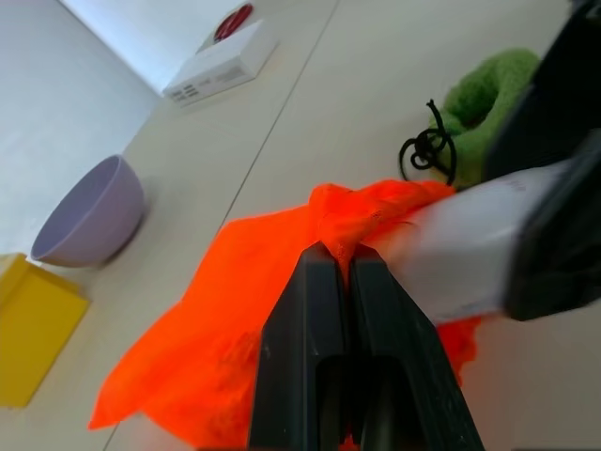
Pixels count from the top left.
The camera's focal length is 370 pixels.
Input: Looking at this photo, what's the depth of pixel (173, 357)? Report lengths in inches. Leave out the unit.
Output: 8.1
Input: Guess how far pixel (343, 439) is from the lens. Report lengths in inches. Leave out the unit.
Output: 2.5
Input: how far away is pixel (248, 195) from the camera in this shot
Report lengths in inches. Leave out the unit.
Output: 12.2
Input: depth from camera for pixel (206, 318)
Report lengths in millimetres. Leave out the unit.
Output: 215
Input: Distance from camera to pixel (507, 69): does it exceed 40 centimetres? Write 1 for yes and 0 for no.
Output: 0
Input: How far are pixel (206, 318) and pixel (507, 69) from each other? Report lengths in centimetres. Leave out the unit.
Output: 20.4
